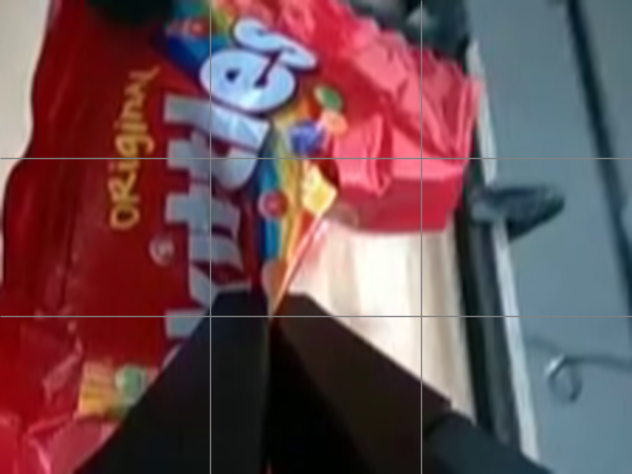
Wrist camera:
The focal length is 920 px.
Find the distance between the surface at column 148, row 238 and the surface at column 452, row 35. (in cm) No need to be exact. 56 cm.
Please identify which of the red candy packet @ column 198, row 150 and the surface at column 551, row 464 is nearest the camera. The red candy packet @ column 198, row 150.
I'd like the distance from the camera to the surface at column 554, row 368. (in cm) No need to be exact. 192 cm.
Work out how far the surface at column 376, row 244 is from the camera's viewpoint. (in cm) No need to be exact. 55 cm.
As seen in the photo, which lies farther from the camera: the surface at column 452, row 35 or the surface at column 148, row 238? The surface at column 452, row 35.
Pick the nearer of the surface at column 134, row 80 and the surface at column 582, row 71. The surface at column 134, row 80.
